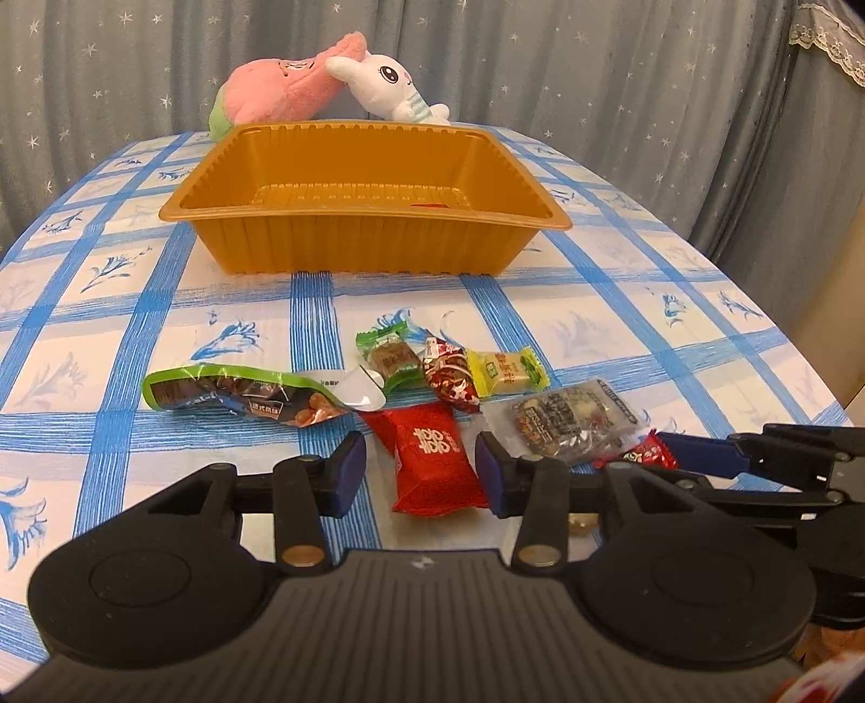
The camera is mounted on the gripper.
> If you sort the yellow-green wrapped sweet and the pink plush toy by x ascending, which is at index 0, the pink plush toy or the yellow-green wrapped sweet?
the pink plush toy
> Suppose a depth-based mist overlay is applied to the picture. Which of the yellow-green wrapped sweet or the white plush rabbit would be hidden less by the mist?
the yellow-green wrapped sweet
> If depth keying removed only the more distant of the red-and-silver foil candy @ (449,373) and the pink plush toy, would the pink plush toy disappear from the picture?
yes
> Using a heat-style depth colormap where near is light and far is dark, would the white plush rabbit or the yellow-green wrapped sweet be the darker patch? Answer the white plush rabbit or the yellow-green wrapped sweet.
the white plush rabbit
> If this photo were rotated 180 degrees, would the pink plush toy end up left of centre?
no
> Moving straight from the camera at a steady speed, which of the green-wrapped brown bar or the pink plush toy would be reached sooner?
the green-wrapped brown bar
